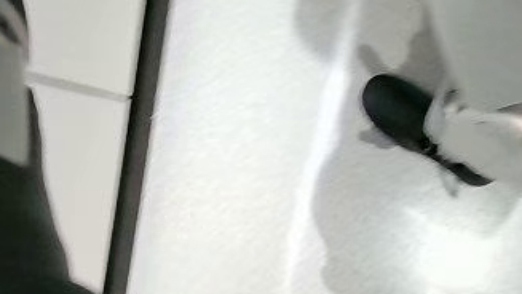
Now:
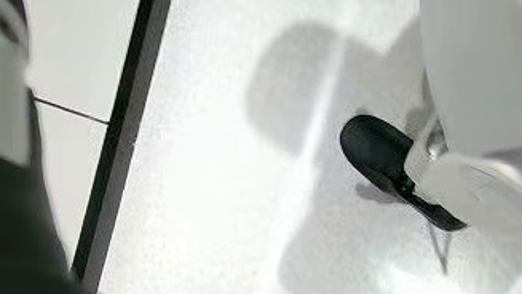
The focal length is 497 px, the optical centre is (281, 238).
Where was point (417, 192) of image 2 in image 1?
[440, 152]
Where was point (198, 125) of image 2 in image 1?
[216, 93]
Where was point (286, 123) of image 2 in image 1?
[305, 85]
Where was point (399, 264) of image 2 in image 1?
[426, 221]
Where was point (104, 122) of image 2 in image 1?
[123, 95]
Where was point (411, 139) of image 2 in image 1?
[429, 99]
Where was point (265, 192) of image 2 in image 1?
[288, 157]
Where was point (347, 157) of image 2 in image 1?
[369, 117]
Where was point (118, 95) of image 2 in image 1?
[136, 69]
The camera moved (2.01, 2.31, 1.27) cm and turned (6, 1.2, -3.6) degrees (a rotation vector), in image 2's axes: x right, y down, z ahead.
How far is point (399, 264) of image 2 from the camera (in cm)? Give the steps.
Same point in image 1: (426, 221)
Lens distortion: small
Without the rotation = (426, 221) rotated by (-6, -1.2, 3.6) degrees = (414, 282)
Disparity in y = 282 - 264 = 18 px
Pixels from centre = 282 - 238 = 44 px
Depth = (focal length × move down - pixels from centre × move ahead) / disparity = (497 × 2.31 - 44 × 1.27) / 18 = (1148.07 - 55.88) / 18 = 1092.19 / 18 = 60.7 cm
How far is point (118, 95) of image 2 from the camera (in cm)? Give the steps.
Same point in image 1: (136, 69)
Lens distortion: small
Without the rotation = (136, 69) rotated by (-6, -1.2, 3.6) degrees = (138, 116)
Disparity in y = 116 - 95 = 21 px
Pixels from centre = 116 - 238 = -122 px
Depth = (focal length × move down - pixels from centre × move ahead) / disparity = (497 × 2.31 - (-122) × 1.27) / 21 = (1148.07 - (-154.94)) / 21 = 1303.01 / 21 = 62.0 cm
